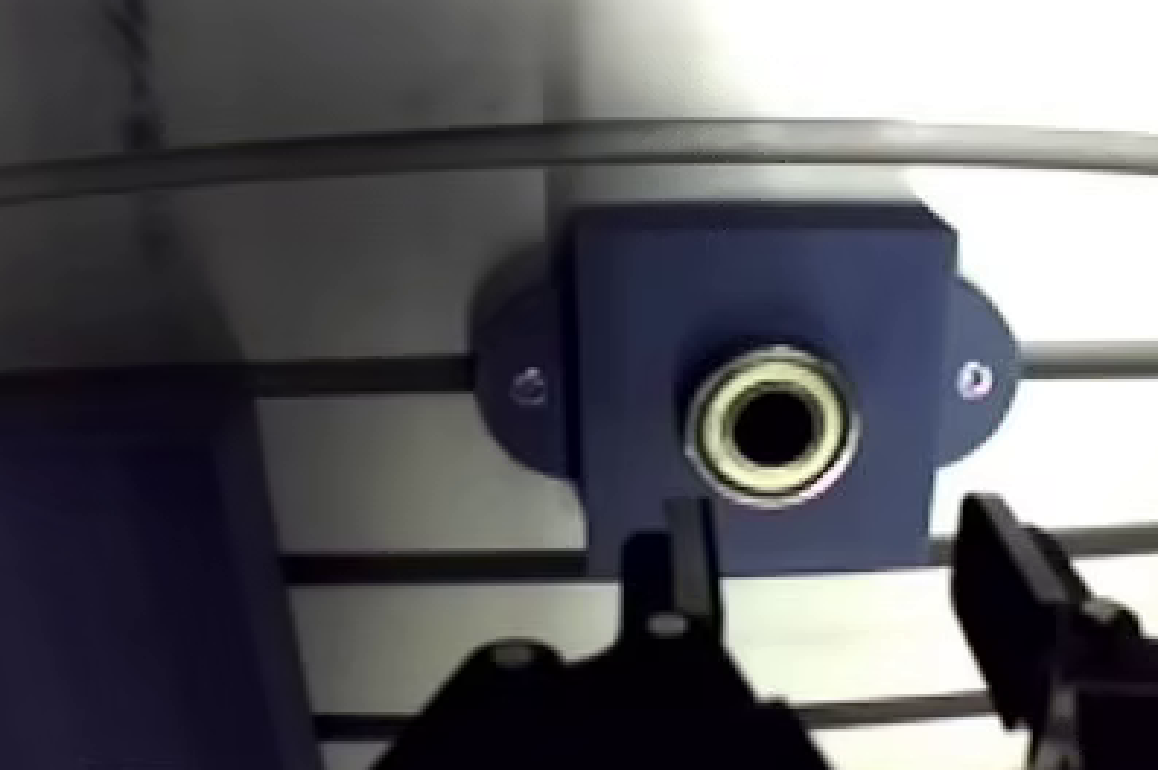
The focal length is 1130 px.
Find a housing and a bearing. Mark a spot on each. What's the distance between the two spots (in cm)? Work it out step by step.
Housing: at (637, 307), depth ≈ 21.3 cm
Bearing: at (710, 424), depth ≈ 21.7 cm
Offset in the image plane ≈ 2.6 cm
Depth offset = 21.7 - 21.3 = 0.4 cm
Straight-line distance = √(offset in the image plane² + depth offset²) = √(2.6² + 0.4²) = 2.6 cm
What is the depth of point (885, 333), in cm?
21.7
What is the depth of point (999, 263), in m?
0.238
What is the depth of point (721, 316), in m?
0.215
